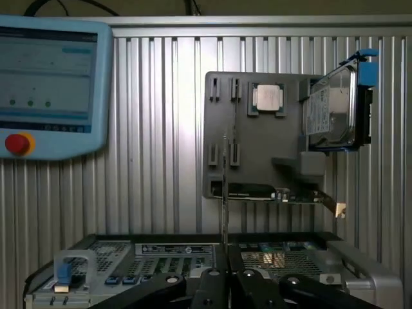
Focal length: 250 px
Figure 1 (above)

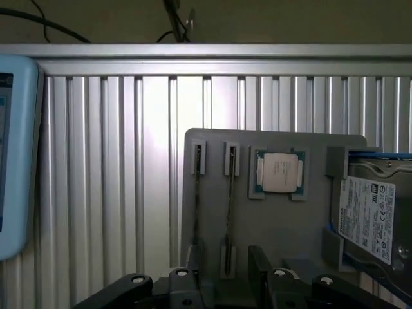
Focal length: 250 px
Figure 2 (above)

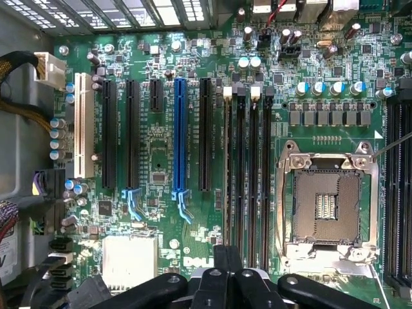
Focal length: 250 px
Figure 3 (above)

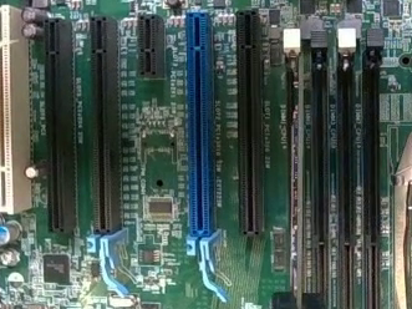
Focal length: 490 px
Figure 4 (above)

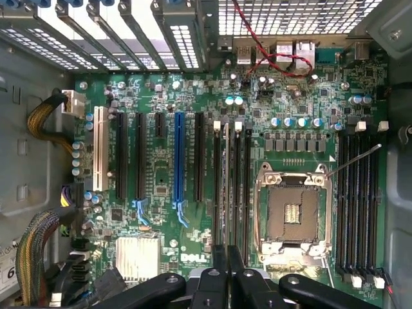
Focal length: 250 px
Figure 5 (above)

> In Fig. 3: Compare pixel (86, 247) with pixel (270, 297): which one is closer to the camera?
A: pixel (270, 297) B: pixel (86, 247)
A: pixel (270, 297)
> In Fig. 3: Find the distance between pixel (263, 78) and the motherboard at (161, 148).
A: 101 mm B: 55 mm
A: 101 mm
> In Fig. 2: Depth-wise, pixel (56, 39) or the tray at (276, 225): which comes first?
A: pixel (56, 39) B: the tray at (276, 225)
B: the tray at (276, 225)
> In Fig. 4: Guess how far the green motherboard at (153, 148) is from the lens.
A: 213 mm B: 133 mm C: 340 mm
A: 213 mm
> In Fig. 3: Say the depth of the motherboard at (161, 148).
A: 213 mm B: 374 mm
A: 213 mm
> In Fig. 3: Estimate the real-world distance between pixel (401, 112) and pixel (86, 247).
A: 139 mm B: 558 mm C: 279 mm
C: 279 mm
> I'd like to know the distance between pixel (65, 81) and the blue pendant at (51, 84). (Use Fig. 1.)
23 mm
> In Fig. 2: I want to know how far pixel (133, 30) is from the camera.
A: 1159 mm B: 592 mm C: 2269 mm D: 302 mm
A: 1159 mm
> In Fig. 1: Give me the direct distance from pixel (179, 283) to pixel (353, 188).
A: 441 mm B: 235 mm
A: 441 mm
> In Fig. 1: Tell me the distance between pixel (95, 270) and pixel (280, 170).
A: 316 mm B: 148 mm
A: 316 mm
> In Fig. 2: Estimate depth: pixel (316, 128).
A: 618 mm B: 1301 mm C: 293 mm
C: 293 mm
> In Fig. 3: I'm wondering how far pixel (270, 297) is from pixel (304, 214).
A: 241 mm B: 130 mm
B: 130 mm
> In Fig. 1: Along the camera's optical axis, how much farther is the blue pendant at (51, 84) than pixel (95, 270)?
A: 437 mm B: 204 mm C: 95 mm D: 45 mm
C: 95 mm
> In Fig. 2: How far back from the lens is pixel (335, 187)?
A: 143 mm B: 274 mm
B: 274 mm
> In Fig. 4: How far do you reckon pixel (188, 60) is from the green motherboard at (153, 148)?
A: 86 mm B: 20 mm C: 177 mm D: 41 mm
D: 41 mm
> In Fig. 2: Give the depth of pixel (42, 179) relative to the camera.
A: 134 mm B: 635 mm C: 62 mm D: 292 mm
D: 292 mm
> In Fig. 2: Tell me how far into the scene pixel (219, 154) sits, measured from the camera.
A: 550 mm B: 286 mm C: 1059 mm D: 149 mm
B: 286 mm
